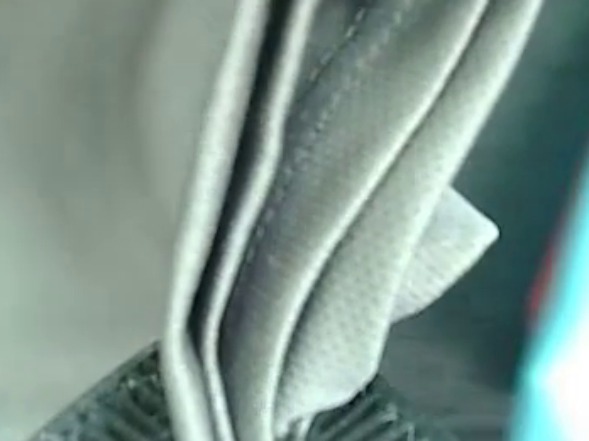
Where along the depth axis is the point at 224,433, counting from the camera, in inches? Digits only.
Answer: 3.3
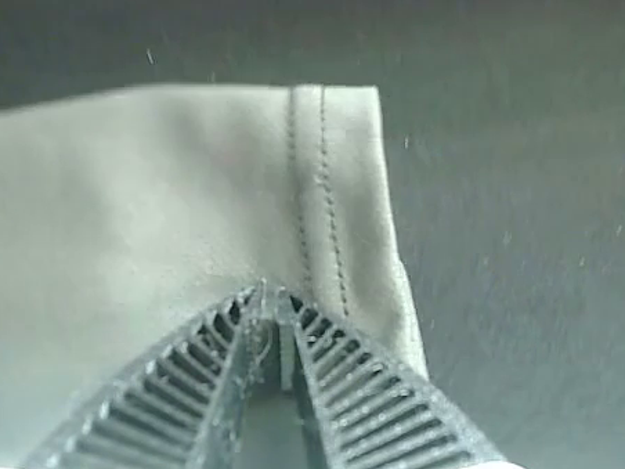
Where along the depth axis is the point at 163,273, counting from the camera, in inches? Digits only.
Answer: 6.1
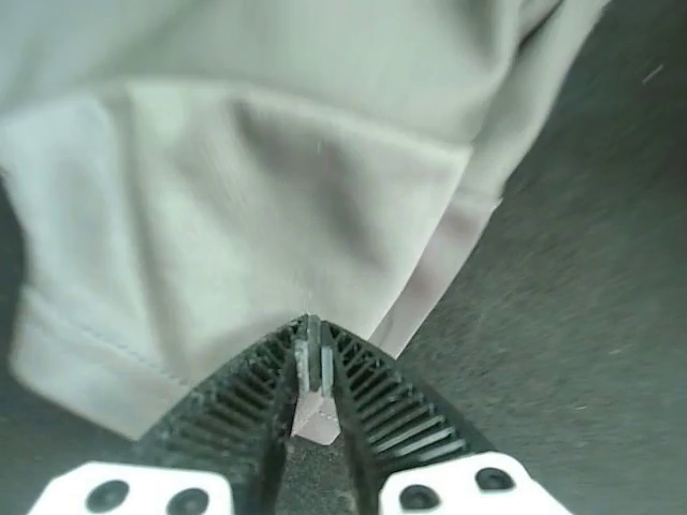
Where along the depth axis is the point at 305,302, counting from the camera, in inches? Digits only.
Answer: 5.7
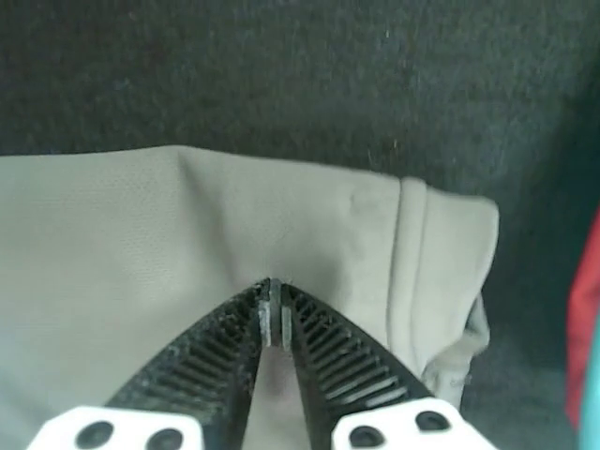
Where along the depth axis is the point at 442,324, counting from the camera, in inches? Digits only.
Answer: 5.6
